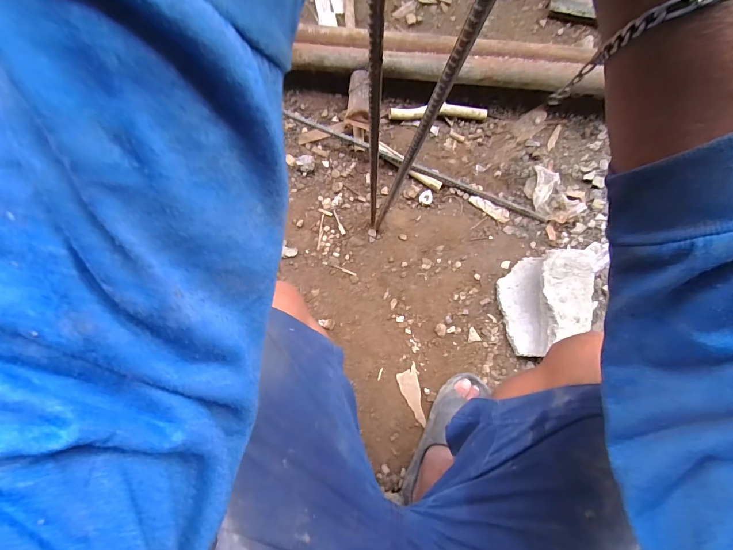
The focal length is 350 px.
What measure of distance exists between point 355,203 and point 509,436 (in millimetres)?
546

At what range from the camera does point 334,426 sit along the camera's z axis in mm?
410

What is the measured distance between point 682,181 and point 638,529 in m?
0.176

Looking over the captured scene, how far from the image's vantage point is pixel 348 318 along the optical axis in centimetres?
72.7

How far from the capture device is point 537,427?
0.310 metres

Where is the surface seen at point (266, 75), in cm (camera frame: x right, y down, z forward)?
(-2.9, -5.8, 10.3)

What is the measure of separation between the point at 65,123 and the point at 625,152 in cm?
20.2

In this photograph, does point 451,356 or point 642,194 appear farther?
point 451,356

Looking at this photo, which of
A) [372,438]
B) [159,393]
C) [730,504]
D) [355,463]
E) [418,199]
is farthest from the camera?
[418,199]

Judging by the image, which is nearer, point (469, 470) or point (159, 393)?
point (159, 393)

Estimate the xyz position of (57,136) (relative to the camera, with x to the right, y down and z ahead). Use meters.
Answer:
(-0.067, -0.030, 0.077)

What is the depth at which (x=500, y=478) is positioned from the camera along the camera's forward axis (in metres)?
0.329

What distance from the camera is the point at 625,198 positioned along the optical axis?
0.162 m

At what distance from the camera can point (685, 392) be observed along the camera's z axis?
16.7cm

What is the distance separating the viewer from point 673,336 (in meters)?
0.164

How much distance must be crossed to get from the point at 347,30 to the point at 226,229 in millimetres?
791

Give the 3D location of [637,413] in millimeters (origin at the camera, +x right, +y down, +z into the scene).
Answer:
(143, 73, 187)

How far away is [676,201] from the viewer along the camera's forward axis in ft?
0.472

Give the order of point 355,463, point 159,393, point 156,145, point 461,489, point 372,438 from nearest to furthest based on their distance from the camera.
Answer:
point 156,145, point 159,393, point 461,489, point 355,463, point 372,438

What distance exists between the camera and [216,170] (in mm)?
104

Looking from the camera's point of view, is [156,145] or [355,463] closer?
[156,145]

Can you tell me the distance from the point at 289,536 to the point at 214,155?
0.382 meters

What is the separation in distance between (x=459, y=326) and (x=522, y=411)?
0.401 meters
